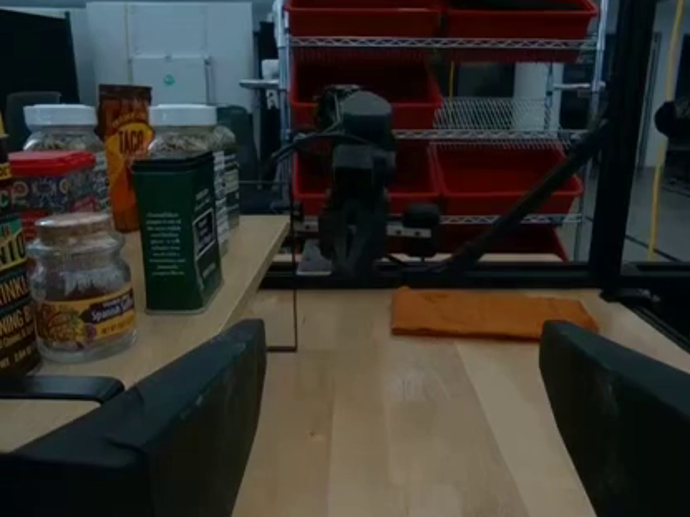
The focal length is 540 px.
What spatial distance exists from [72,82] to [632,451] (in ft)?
16.514

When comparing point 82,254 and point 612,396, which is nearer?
point 612,396

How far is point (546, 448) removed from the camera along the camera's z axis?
16.36 inches

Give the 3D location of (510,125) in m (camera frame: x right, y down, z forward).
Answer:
(0.746, -0.602, 2.390)

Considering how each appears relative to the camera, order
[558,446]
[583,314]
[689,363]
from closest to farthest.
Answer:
[558,446] < [689,363] < [583,314]

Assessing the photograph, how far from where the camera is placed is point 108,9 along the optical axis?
14.450 ft

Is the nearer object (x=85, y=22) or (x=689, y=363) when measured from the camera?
(x=689, y=363)

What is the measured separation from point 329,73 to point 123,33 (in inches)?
124.33

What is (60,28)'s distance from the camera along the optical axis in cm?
429.4

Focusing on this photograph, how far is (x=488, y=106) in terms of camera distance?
230.0 cm

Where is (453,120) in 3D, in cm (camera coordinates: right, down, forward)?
(46.2, -58.7, 225.8)

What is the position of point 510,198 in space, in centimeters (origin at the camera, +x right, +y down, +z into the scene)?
(68.3, -25.0, 219.4)

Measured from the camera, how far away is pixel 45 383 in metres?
0.210

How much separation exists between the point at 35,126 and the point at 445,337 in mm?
447

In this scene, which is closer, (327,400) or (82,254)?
(82,254)

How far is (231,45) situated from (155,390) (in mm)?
4831

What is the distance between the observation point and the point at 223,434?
81 millimetres

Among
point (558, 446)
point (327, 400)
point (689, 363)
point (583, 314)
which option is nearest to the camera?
point (558, 446)

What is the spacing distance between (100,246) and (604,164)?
696 mm

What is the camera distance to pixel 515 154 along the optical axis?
2334mm

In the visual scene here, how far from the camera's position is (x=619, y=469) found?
0.269ft

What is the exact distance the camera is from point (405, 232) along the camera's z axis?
1.972 feet

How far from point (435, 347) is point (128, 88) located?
0.397 meters
